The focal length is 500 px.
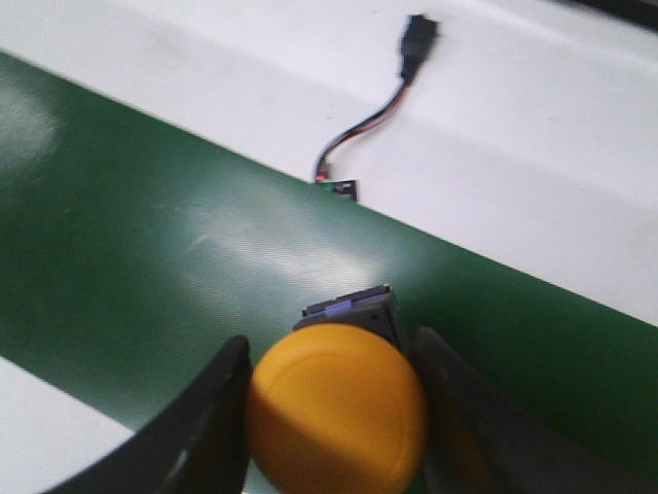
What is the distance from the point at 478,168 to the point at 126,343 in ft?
0.74

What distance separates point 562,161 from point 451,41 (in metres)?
0.10

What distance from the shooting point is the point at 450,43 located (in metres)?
0.33

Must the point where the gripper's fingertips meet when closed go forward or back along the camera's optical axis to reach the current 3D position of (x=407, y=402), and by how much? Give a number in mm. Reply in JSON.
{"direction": "back", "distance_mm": 20}

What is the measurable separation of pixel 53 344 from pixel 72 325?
14 mm

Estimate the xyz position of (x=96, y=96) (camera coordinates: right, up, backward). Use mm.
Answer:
(-127, 76, -281)

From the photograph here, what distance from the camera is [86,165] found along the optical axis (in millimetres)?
277

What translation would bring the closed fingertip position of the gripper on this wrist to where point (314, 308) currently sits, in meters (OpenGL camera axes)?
(-0.007, 0.010, -0.039)

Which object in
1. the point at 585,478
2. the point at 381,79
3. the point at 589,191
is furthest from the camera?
the point at 381,79

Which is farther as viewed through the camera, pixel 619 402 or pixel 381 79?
pixel 381 79

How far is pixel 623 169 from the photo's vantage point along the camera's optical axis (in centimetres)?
30.2

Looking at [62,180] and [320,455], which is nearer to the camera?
[320,455]

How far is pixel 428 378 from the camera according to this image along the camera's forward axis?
0.10 metres

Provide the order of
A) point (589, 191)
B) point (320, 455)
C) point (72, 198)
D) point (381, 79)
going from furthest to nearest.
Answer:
point (381, 79) → point (589, 191) → point (72, 198) → point (320, 455)

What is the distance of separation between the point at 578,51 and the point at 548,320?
0.18 meters

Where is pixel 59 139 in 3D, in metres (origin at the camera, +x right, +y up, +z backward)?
(-0.147, 0.053, -0.282)

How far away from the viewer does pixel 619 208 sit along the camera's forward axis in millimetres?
299

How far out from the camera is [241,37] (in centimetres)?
34.9

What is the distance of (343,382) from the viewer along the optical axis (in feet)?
0.32

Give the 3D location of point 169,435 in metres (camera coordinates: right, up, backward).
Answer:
(-0.023, -0.029, -0.075)

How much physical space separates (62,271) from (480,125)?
0.843 ft

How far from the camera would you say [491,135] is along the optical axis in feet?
1.04

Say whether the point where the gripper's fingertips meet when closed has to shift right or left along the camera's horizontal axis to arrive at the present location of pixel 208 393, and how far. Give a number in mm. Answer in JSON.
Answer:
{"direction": "left", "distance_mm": 23}

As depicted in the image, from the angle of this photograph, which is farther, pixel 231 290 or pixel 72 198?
pixel 72 198

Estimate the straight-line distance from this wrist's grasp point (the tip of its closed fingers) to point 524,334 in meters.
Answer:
0.15

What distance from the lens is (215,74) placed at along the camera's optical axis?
0.35m

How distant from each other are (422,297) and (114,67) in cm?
27.0
